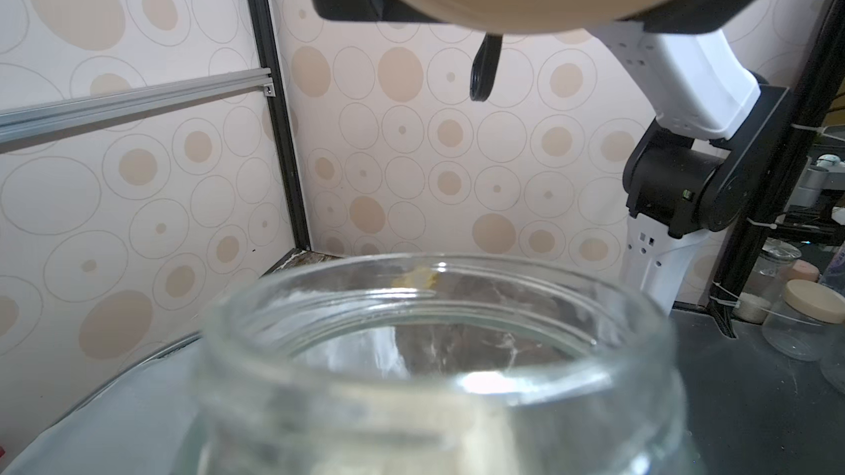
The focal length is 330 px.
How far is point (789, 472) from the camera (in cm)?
45.2
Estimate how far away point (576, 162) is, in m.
0.680
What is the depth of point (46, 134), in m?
0.455
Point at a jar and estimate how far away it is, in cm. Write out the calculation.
Position in the image: (809, 313)
Opposite edges: (785, 353), (825, 287)
Size in pixels = sqrt((825 - 785)^2 + (353 - 287)^2) = 77 px
Physical size ≈ 13.4 cm
Depth = focal length * physical size / size in pixels = 330 * 13.4 / 77 = 57.4 cm
